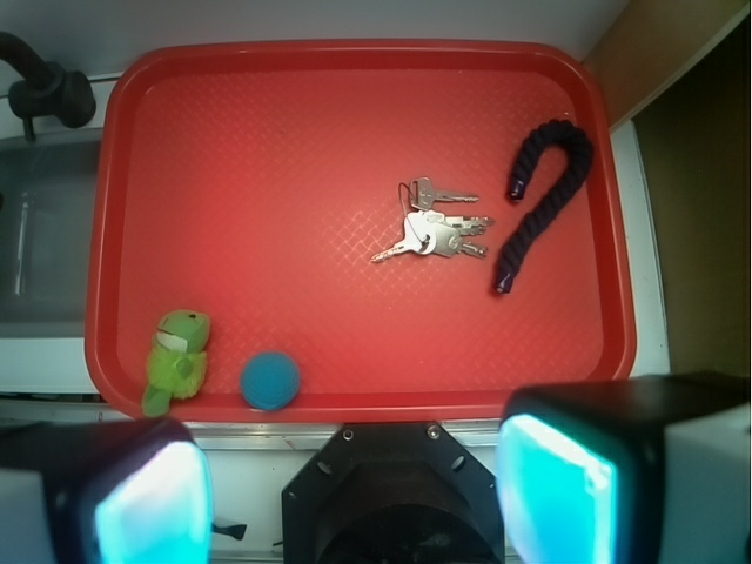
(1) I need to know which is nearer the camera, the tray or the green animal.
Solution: The green animal
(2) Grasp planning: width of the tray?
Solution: Roughly 42.2cm
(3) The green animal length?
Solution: Roughly 6.2cm
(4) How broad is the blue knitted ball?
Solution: Roughly 4.2cm
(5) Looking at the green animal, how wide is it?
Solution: Roughly 4.1cm
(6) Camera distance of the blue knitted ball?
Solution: Roughly 27.1cm
